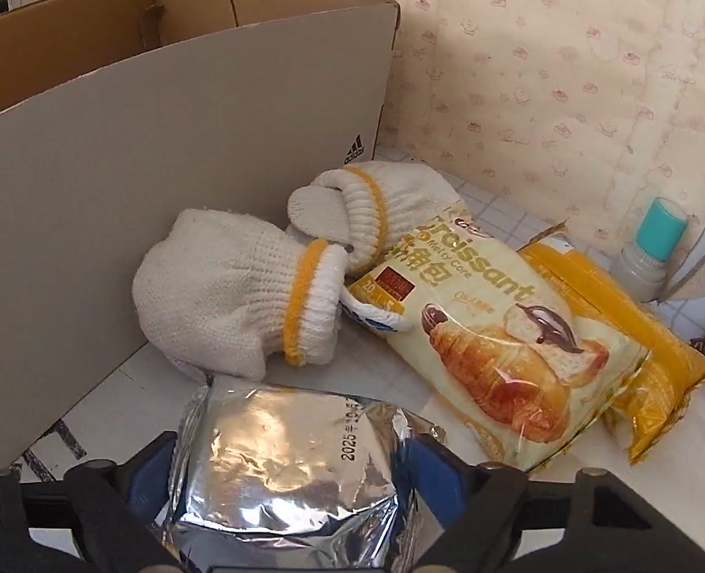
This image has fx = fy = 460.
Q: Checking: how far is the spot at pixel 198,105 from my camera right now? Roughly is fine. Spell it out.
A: one hundred fifty-three millimetres
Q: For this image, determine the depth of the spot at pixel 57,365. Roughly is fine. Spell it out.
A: one hundred forty-six millimetres
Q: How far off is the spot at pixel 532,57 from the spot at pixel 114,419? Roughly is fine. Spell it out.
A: three hundred one millimetres
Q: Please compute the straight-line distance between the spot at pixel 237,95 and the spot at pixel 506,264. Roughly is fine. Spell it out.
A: one hundred twenty-eight millimetres
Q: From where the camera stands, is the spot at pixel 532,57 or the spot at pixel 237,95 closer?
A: the spot at pixel 237,95
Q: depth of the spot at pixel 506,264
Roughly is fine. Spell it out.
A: one hundred eighty-seven millimetres
